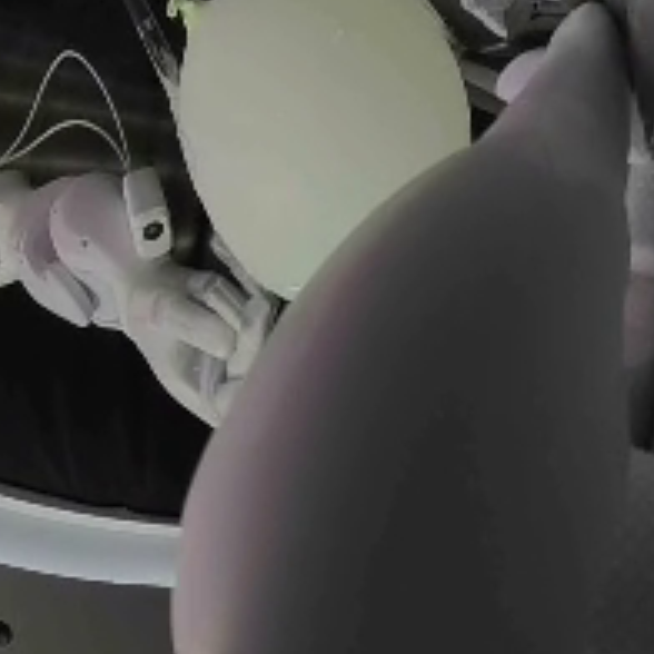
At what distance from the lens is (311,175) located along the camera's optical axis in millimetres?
210

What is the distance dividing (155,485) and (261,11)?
1.667 meters

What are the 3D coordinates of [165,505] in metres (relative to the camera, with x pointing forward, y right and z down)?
(1.694, -0.619, 0.538)

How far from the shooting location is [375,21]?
194 mm

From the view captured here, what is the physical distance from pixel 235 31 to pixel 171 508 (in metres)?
1.731

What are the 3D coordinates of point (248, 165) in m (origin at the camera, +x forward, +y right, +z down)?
(0.219, -0.040, -0.061)

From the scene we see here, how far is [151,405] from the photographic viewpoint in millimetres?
1519

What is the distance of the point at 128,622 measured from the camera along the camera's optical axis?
1405mm

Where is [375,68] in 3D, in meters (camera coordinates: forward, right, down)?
(0.194, 0.019, -0.094)

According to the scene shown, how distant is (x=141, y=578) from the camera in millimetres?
1521

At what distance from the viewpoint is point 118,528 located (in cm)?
159.2

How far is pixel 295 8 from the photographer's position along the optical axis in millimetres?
194

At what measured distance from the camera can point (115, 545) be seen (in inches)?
60.83

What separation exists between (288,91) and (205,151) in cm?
5.4

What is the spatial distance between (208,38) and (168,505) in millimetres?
1712

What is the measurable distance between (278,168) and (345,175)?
33 mm

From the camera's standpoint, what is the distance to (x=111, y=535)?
1561 mm
